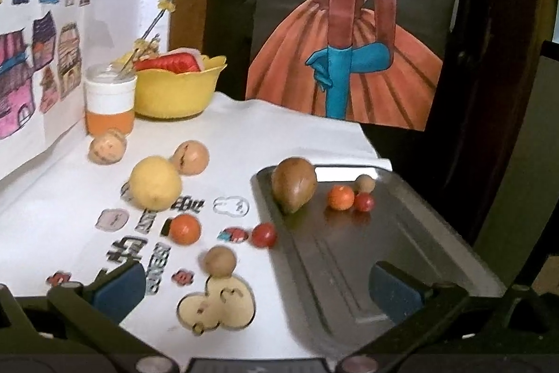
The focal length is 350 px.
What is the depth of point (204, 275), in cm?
29.1
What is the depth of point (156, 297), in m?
0.260
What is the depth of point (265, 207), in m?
0.402
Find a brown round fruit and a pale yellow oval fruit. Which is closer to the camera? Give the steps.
Brown round fruit: at (218, 261), depth: about 28.4 cm
Pale yellow oval fruit: at (155, 185), depth: about 34.2 cm
Comparison: 28.4 < 34.2
Closer to the camera: brown round fruit
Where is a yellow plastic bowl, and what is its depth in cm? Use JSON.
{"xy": [165, 95], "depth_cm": 55.8}
